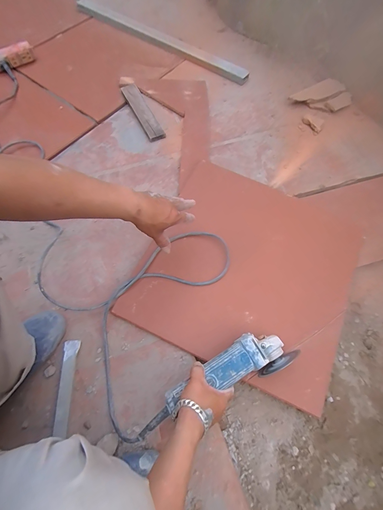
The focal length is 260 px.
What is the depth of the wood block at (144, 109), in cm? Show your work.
Edges: (126, 85), (159, 139)
Physical size: about 20.9 cm
Size in the image = sqrt((159 - 126)^2 + (139 - 85)^2) = 63 px
Depth = focal length * physical size / size in the image = 260 * 20.9 / 63 = 86.3 cm
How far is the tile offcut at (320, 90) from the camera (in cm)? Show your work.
Edges: (293, 101), (339, 81)
Physical size: about 17.5 cm
Size in the image = sqrt((339 - 293)^2 + (101 - 81)^2) = 50 px
Depth = focal length * physical size / size in the image = 260 * 17.5 / 50 = 91.0 cm
